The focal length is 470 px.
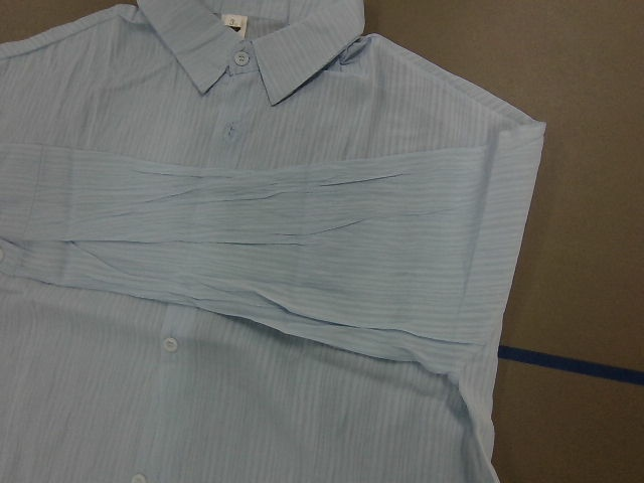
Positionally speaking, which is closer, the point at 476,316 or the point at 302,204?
the point at 476,316

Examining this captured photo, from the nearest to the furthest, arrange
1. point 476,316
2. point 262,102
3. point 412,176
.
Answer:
point 476,316 → point 412,176 → point 262,102

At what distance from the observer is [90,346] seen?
389 millimetres

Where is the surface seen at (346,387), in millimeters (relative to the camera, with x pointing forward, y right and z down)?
(360, 18, 114)

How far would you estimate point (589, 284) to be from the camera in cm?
35.6

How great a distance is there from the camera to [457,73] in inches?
15.62

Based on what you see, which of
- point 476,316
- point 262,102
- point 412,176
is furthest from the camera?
point 262,102

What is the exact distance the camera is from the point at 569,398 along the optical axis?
1.128 feet

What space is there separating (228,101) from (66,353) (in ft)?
0.841

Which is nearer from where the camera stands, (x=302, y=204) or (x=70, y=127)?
(x=302, y=204)

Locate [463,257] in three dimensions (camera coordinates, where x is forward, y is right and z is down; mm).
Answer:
(366, 110, 13)

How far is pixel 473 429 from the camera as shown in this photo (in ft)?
1.090

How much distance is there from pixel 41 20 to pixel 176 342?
0.344m

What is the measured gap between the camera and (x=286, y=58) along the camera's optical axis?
41.2cm

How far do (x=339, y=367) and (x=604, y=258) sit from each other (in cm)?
22.1

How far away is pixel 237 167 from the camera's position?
15.84 inches

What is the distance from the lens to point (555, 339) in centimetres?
35.2

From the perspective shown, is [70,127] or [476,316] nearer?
[476,316]

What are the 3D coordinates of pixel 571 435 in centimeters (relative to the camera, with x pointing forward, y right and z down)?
(33.9, 18.1, 14.3)

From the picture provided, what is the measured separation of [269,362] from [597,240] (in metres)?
0.273

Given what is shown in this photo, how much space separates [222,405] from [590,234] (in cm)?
31.7

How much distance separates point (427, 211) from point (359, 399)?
15.8cm

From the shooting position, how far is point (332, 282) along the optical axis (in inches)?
14.77
